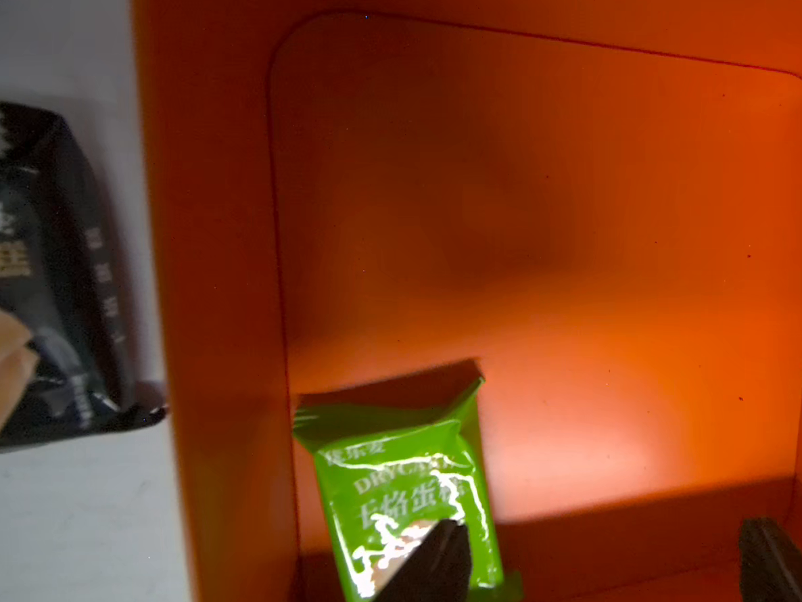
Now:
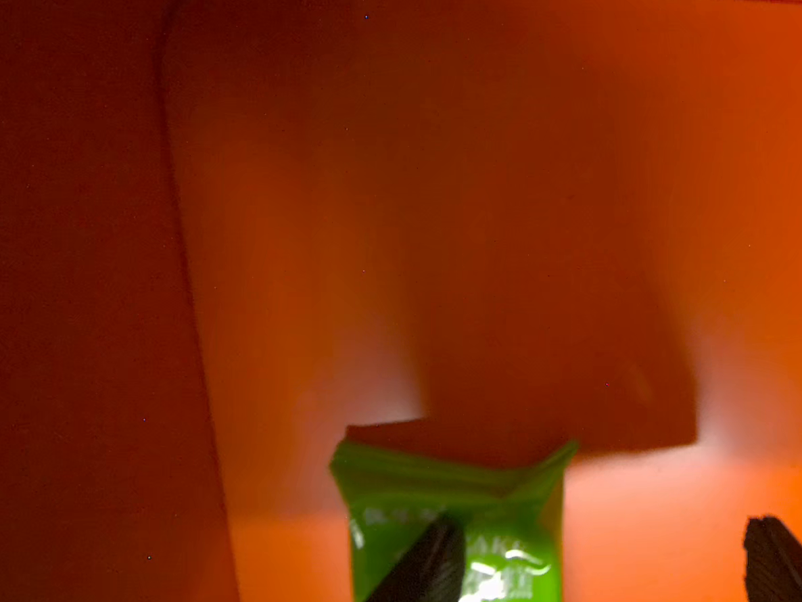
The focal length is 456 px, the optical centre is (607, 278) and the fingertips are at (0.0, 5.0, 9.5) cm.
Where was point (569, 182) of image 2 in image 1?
[544, 168]
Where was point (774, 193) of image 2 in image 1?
[677, 177]
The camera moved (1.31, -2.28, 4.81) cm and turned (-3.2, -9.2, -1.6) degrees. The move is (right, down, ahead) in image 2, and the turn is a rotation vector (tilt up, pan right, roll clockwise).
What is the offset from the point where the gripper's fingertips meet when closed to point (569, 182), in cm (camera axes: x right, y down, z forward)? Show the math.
Match in image 1: (544, 168)
Lens distortion: small
Without the rotation = (544, 168) rotated by (3.2, 9.2, 1.6) degrees = (621, 141)
Shift in x = 621 - 569 = 52 px
Pixels from centre = 621 - 607 = 14 px
Depth = (focal length · move right - pixels from centre · move ahead) / shift = (456 · 1.31 - 14 · 4.81) / 52 = (597.36 - 67.34) / 52 = 530.02 / 52 = 10.2 cm
Right of the camera ≈ -0.9 cm
Down from the camera ≈ -2.0 cm
From the fingertips = (right, down, depth) - fingertips = (-0.9, -2.0, 10.2) - (0.0, 5.0, 9.5) = (-0.9, -7.0, 0.7) cm
If I closed now, would that point be between the fingertips? no
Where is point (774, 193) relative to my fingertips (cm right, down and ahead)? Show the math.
Match in image 1: (677, 177)
Lens distortion: small, but non-square pixels can throw off triangulation
Depth by eye ≈ 10.3 cm
Right of the camera = (x - centre x) · depth / focal length = (774 - 607) · 10.3 / 456 = 3.8 cm
Down from the camera = (y - centre y) · depth / focal length = (193 - 278) · 10.3 / 456 = -1.9 cm
From the fingertips = (right, down, depth) - fingertips = (3.8, -1.9, 10.3) - (0.0, 5.0, 9.5) = (3.8, -6.9, 0.8) cm
If I closed now, would that point be between the fingertips? no
